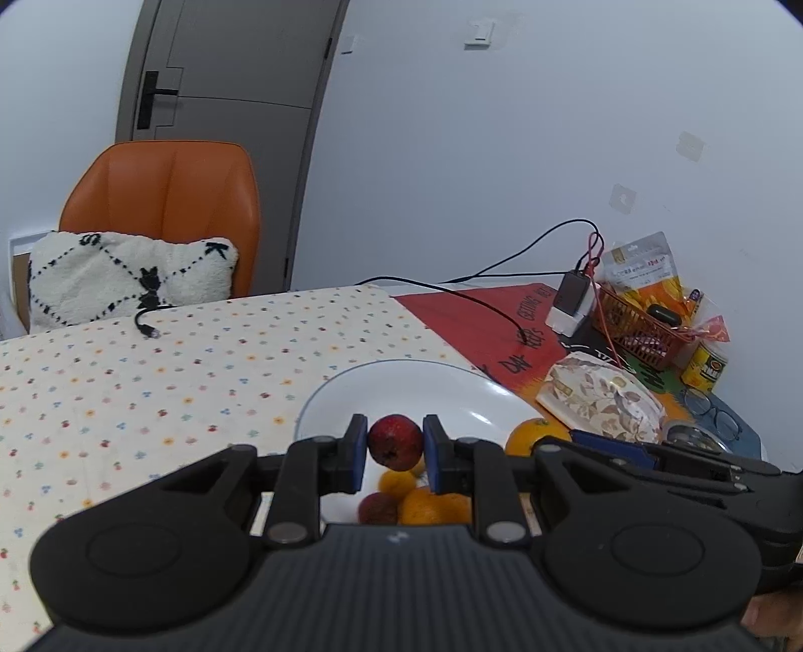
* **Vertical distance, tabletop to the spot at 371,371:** 4 cm
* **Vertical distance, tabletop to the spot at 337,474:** 13 cm
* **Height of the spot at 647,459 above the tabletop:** 12 cm
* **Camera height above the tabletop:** 22 cm
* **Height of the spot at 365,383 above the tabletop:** 3 cm
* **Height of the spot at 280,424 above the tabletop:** 0 cm
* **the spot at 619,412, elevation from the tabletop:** 5 cm
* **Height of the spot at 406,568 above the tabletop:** 16 cm
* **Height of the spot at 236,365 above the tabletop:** 0 cm
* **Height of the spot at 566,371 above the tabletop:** 5 cm
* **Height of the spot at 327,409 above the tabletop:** 3 cm
